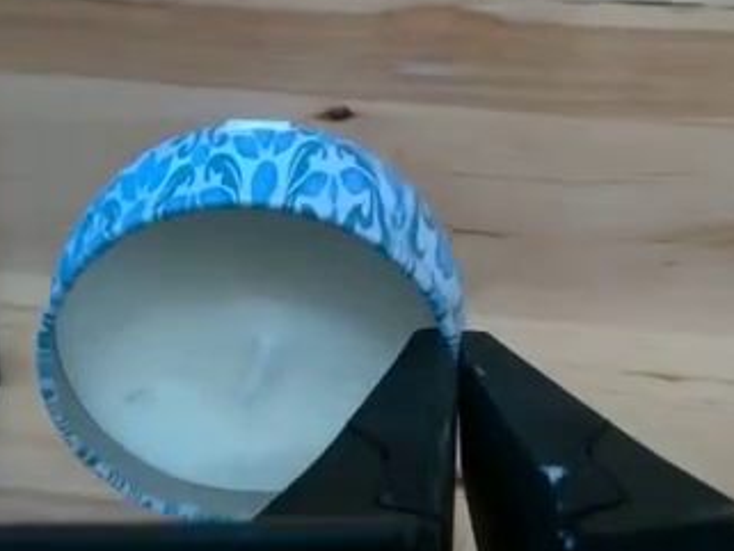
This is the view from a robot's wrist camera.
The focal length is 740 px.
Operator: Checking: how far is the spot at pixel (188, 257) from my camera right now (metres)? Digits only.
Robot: 0.113
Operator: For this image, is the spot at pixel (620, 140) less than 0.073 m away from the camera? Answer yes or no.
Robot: no
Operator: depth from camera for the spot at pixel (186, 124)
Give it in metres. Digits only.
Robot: 0.150
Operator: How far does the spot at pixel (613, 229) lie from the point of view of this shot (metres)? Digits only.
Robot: 0.151
